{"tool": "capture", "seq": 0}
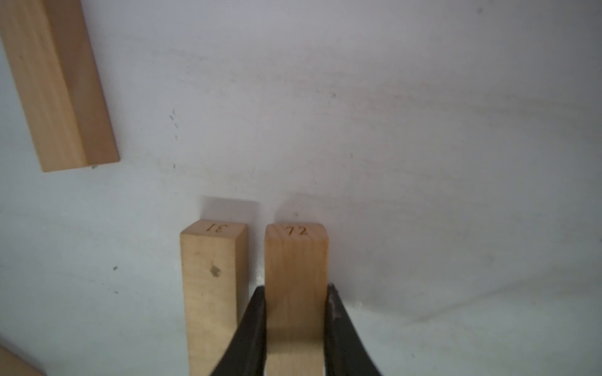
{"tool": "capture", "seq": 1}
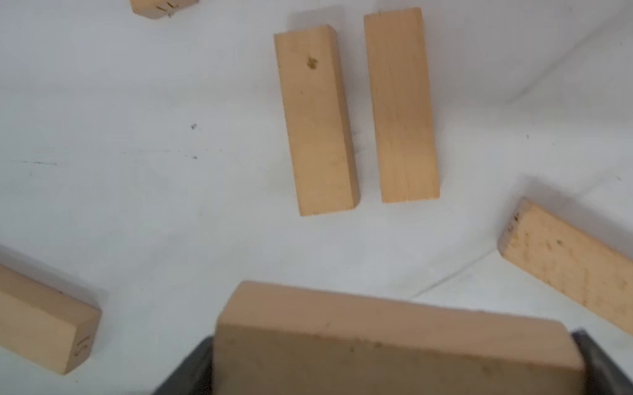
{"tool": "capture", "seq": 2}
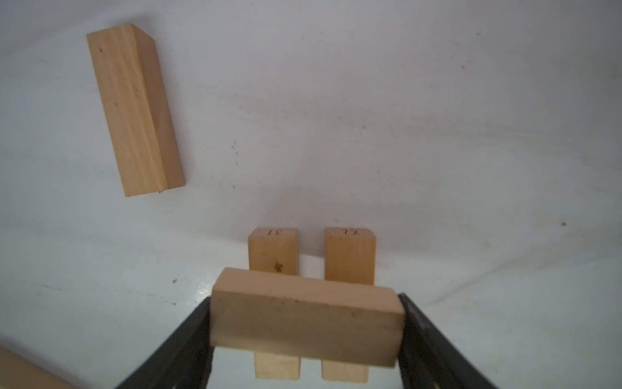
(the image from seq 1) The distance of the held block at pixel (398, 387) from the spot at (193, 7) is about 180 mm.
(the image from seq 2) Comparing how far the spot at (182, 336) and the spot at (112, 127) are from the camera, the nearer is the spot at (182, 336).
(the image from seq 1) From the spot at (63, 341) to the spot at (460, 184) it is 196 mm.
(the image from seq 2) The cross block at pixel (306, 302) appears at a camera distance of 82 mm.
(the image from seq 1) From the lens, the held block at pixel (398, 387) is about 89 mm away.
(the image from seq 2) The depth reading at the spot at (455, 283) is 121 mm.
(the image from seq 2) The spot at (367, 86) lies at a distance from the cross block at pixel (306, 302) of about 99 mm.
